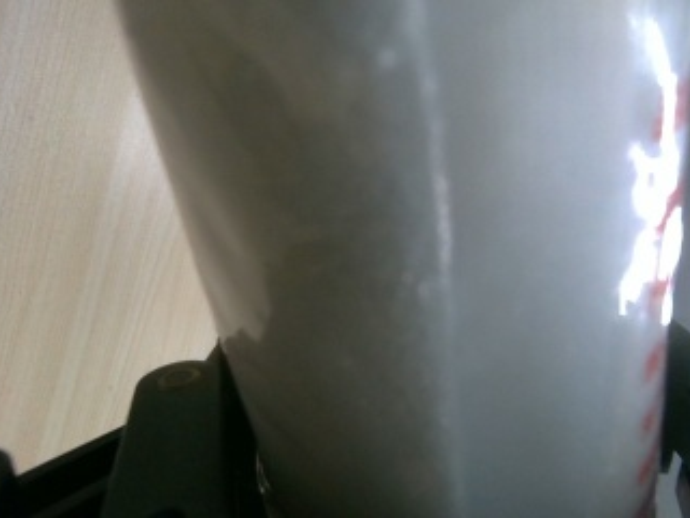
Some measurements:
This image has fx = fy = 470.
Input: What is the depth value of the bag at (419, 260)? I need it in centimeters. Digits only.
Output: 5
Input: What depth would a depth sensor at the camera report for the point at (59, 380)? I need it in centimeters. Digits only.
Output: 22
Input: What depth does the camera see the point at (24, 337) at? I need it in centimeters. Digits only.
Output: 20
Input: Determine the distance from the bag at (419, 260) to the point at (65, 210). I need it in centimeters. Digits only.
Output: 19
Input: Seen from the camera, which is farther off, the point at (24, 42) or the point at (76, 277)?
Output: point at (76, 277)
